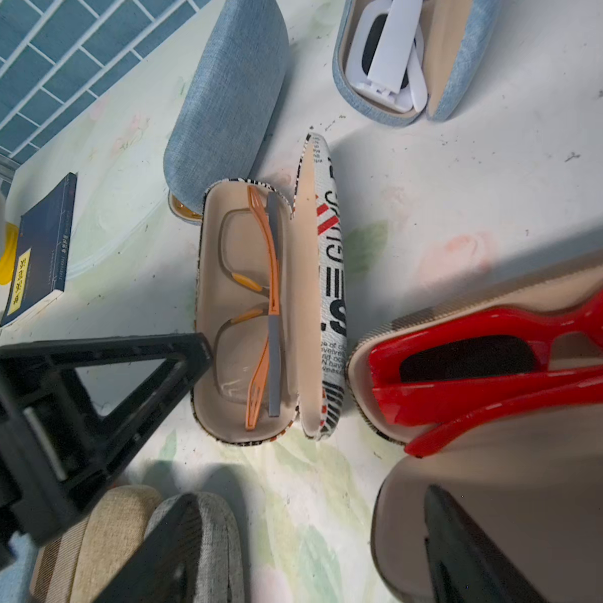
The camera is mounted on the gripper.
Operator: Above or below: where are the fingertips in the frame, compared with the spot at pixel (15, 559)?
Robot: In the frame, the fingertips are above the spot at pixel (15, 559).
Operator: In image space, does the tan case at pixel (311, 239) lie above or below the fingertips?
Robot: The tan case at pixel (311, 239) appears above the fingertips in the image.
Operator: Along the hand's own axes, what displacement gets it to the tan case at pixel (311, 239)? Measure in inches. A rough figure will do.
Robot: Shift 0 inches left, 2 inches up and 4 inches forward.
